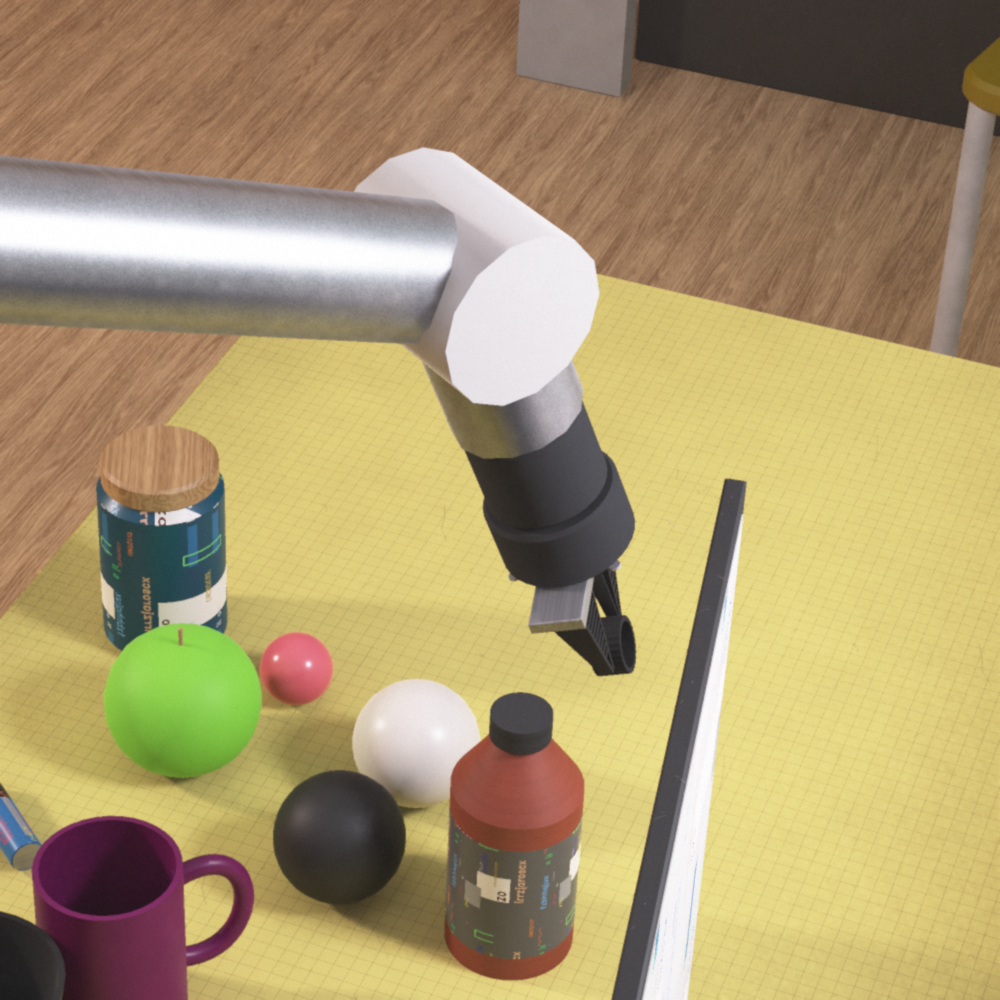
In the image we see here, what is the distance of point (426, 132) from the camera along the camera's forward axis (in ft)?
11.628

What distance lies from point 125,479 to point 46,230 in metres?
0.622

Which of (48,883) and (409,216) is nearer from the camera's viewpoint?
(409,216)

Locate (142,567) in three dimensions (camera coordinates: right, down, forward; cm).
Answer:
(-19.3, 3.6, 151.4)

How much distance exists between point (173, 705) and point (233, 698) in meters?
0.032

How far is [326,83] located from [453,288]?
105.48 inches

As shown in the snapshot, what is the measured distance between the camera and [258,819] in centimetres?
146.2

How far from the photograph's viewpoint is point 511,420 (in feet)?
3.500

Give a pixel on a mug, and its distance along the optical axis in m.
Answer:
(122, 883), 1.343 m

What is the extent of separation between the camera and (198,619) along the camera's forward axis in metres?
1.544

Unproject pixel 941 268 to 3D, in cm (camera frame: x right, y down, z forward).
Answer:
(52.4, -27.5, 333.1)

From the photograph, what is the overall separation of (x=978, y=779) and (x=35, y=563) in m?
1.484

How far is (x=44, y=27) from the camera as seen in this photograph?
12.241 ft

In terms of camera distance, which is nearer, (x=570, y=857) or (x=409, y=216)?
(x=409, y=216)

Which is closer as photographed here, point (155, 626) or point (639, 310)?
point (155, 626)

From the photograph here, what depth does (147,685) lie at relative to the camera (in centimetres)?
144.1

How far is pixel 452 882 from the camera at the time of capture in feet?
4.471

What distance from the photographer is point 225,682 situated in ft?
4.750
